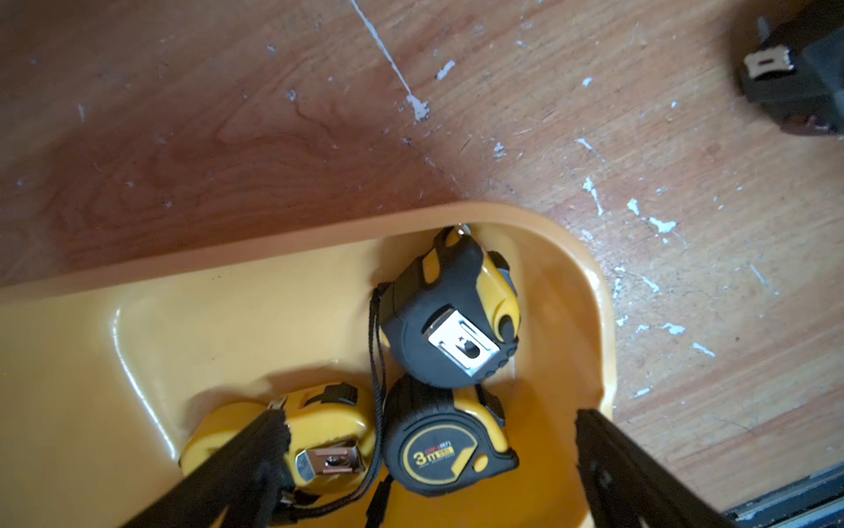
Q1. How much should the hand move in the plane at right angles to the fingers to point right at the clip-up tape measure at pixel (x=449, y=316), in mm?
A1. Right by 11 millimetres, up by 11 millimetres

Q2. Determine the axial distance between the fingertips and the storage box at pixel (x=228, y=320). In mm, please.
A2. 68 millimetres

Q3. Exercise: find the lateral displacement from the fingertips to the yellow tape measure at pixel (x=319, y=425). In mm, please.
A3. Left by 55 millimetres

Q4. what's the side-to-side gap from the fingers to the storage box at pixel (x=228, y=320)
In mm, please.
A4. Left by 107 millimetres

Q5. Determine if the end effector, advanced 74 millimetres along its pointing direction, would still be short of the yellow tape measure at pixel (x=319, y=425). (yes/no)
A5. No

Q6. State the up/down offset of the yellow tape measure at pixel (x=319, y=425) from the gripper's pointing line in the tool frame. In mm, please.
A6. Down by 55 millimetres

